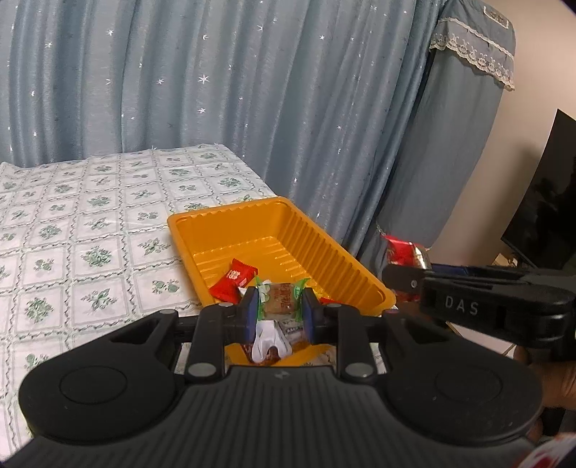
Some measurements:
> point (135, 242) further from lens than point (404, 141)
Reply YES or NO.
NO
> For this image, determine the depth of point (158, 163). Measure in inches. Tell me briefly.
In camera coordinates, point (158, 163) has a depth of 25.5 inches.
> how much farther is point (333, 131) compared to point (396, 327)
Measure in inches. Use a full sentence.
Subtracting the depth of point (396, 327) from that of point (333, 131) gives 43.1 inches.
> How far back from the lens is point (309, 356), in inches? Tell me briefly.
The image puts point (309, 356) at a depth of 9.3 inches.
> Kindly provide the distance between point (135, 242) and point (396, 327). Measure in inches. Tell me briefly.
The distance of point (135, 242) from point (396, 327) is about 16.6 inches.
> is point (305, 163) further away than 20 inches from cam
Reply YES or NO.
YES
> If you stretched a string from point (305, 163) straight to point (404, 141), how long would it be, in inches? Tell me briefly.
As the crow flies, point (305, 163) to point (404, 141) is 21.6 inches.
